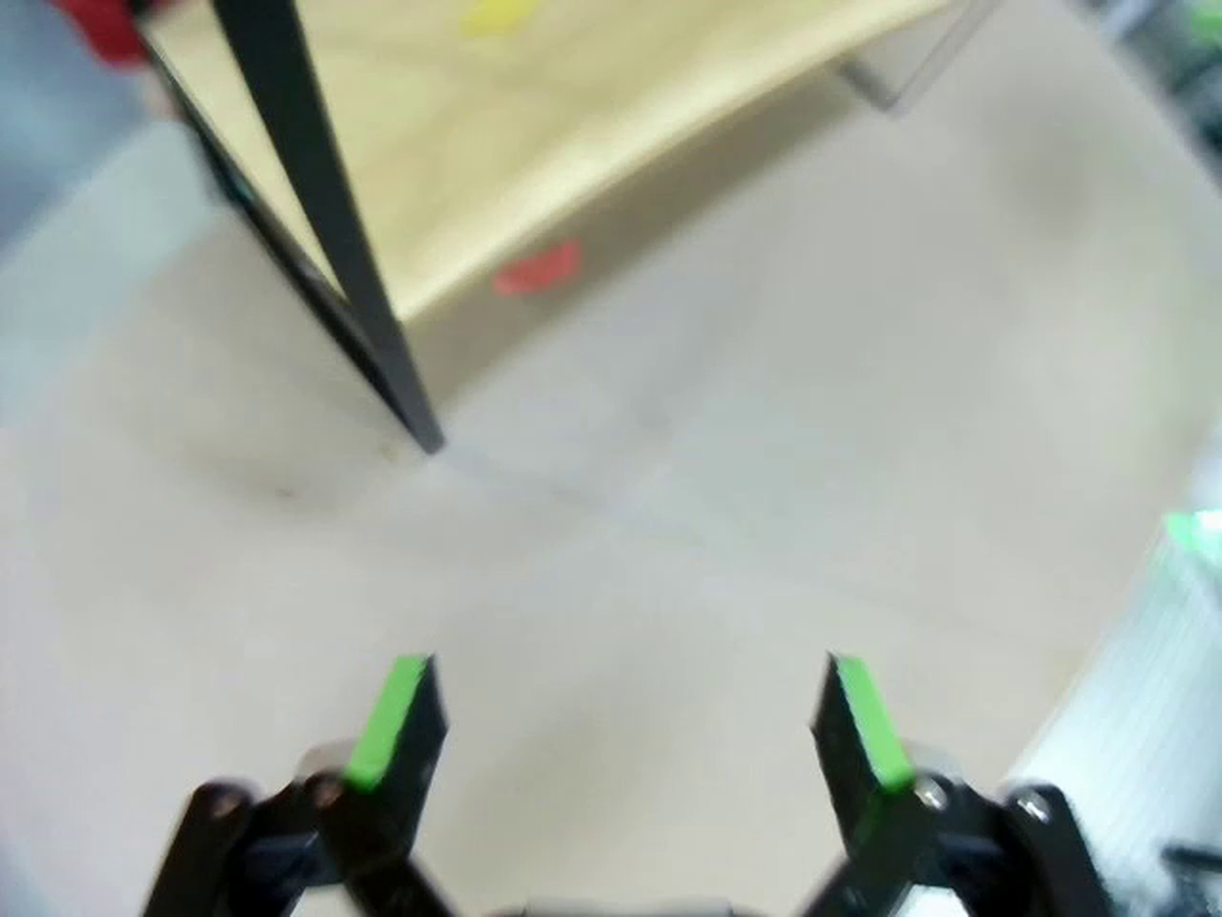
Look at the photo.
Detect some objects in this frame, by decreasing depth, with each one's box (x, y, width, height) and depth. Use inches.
1. red object: [495, 241, 85, 53], 15.0 in
2. wooden shelf: [149, 0, 798, 321], 8.2 in

